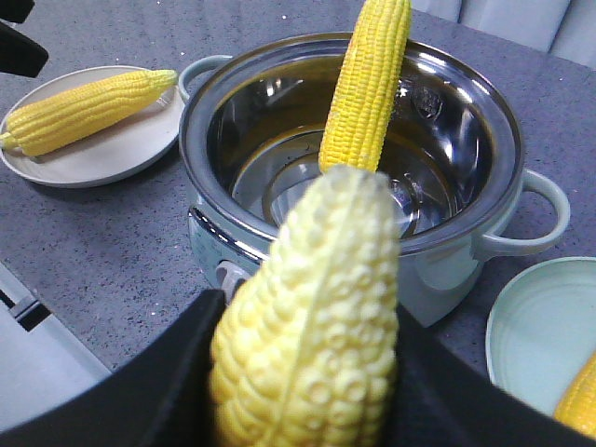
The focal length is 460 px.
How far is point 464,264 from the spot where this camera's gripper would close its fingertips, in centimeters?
20.6

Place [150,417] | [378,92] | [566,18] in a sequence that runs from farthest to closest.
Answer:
[566,18]
[378,92]
[150,417]

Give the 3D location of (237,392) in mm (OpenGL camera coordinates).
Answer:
(-11, -33, -84)

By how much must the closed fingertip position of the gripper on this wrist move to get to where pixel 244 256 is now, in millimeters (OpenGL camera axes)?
(-33, 1, -158)

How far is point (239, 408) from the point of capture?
0.273 feet

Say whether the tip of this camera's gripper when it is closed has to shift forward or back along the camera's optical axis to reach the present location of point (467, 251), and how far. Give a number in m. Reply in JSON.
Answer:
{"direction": "forward", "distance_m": 0.166}

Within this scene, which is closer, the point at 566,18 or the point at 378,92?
the point at 378,92

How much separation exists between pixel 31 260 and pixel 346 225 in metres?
0.420

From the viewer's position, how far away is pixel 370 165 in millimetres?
377

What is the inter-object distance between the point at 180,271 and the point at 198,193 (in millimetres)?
142

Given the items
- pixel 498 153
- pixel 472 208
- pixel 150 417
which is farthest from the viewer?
pixel 498 153

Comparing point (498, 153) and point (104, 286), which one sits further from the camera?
point (104, 286)

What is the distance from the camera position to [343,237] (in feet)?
0.277

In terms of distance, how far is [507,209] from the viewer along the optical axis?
29.5 centimetres

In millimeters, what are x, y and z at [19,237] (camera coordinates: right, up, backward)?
(-263, -26, -436)

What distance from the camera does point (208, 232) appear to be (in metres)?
0.291

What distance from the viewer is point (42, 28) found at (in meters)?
0.684

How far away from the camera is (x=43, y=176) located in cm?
46.5

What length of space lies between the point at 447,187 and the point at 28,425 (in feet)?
1.208

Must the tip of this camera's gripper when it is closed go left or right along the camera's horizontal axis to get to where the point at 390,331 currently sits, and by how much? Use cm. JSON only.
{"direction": "right", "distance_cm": 1.8}

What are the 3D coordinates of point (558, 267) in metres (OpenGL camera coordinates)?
(0.211, -0.048, -0.382)

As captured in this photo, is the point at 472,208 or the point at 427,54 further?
the point at 427,54

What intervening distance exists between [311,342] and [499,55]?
25.98 inches

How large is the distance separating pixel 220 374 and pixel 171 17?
717mm

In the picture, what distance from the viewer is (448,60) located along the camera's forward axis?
0.379 meters

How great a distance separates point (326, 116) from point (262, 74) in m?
0.079

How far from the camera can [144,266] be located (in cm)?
41.4
